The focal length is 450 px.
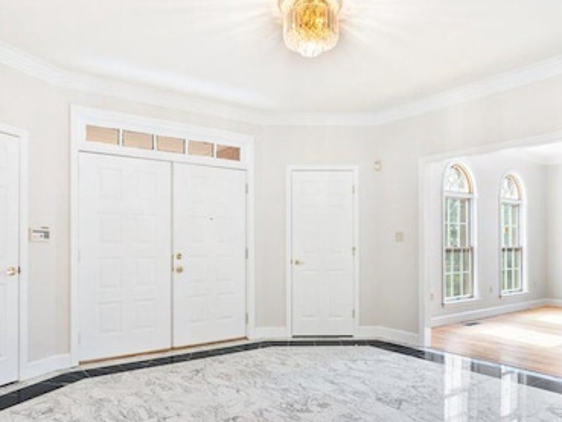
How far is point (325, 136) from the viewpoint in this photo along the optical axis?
539 cm

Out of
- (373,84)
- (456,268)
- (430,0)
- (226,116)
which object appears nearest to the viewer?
(430,0)

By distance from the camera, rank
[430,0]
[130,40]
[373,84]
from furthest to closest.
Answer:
[373,84] > [130,40] > [430,0]

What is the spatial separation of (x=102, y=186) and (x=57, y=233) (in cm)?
59

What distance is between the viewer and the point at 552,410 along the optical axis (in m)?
2.84

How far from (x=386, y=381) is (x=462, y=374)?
734 millimetres

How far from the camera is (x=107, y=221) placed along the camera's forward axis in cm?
444

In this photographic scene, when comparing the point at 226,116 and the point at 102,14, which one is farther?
the point at 226,116

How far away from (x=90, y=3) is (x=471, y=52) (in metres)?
2.79

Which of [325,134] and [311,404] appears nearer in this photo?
[311,404]

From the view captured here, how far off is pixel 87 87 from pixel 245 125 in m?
1.65

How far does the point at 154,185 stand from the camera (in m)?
4.69

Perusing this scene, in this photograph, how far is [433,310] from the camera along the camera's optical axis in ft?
17.6

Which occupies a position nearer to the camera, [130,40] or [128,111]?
[130,40]

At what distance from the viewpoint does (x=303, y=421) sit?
280 cm

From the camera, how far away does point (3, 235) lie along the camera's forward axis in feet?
12.2

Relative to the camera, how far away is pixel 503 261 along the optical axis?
23.7 feet

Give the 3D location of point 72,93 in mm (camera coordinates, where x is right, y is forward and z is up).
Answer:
(-1875, 4348, 1048)

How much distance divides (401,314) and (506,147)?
210 cm

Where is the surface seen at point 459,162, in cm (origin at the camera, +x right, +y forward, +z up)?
(271, 671, 73)

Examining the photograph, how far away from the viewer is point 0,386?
11.9 ft

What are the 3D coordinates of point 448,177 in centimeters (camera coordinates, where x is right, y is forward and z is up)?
(254, 667, 49)

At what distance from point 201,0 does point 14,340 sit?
2978 mm
